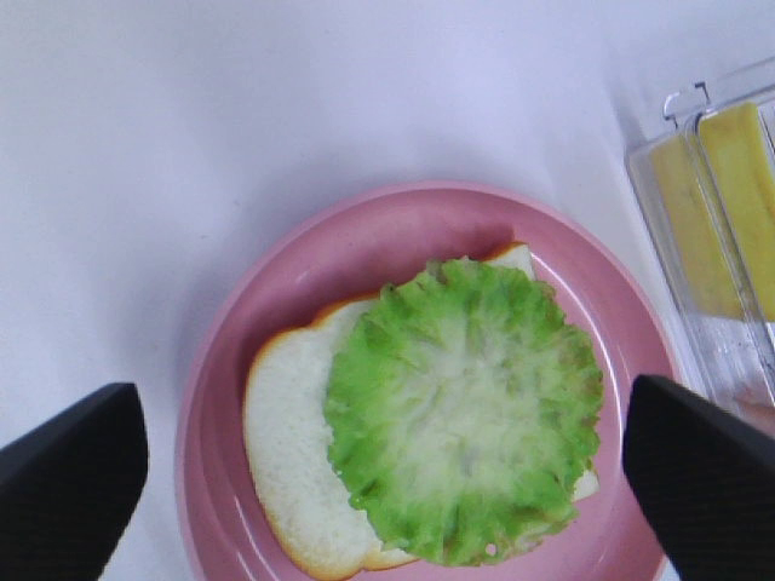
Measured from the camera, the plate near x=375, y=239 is 246 millimetres away.
